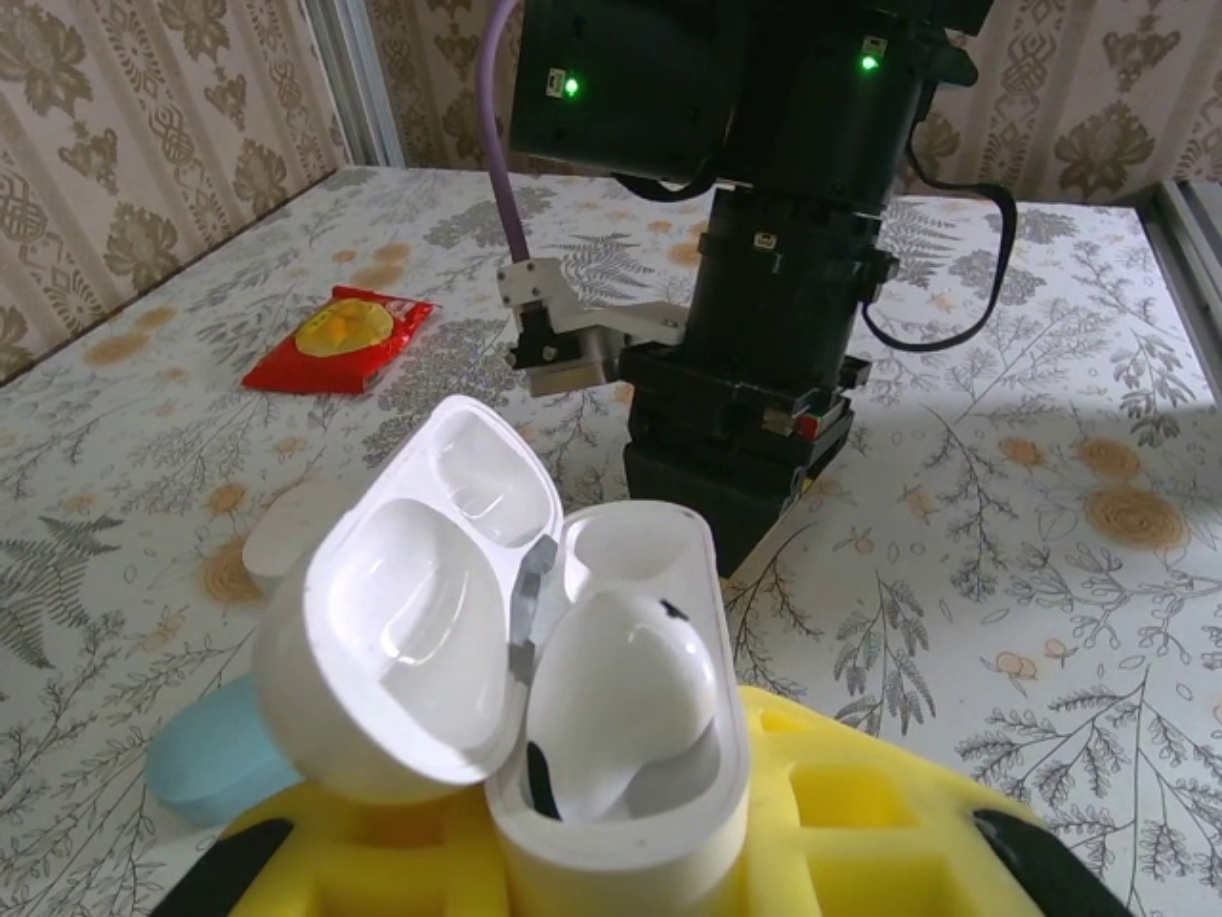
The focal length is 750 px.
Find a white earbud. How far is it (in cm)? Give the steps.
Position in the image: (621, 692)
Edges: (621, 595), (621, 795)
Size in pixels = 795 − 595 = 200 px
Real size ≈ 1.7 cm
Distance from the camera = focal length × real size / size in pixels = 750 × 1.7 / 200 = 6.4 cm
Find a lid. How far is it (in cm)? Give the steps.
Position in the image: (422, 583)
Edges: (346, 512), (531, 660)
Size in pixels = √((531 − 346)² + (660 − 512)²) = 237 px
Real size ≈ 2.2 cm
Distance from the camera = focal length × real size / size in pixels = 750 × 2.2 / 237 = 7.0 cm
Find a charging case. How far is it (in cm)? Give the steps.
Position in the image: (405, 631)
Edges: (301, 557), (746, 785)
Size in pixels = √((746 − 301)² + (785 − 557)²) = 500 px
Real size ≈ 3.8 cm
Distance from the camera = focal length × real size / size in pixels = 750 × 3.8 / 500 = 5.7 cm
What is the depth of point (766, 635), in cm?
29.5
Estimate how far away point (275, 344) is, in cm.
49.4
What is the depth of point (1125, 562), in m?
0.308
